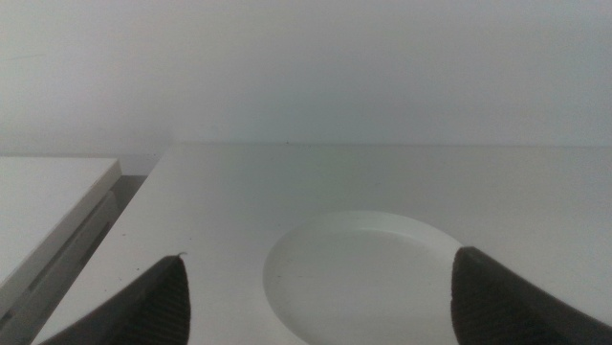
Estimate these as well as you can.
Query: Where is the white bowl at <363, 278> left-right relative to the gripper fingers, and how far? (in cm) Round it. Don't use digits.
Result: right five centimetres
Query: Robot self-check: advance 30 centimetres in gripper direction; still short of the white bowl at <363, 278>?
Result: no
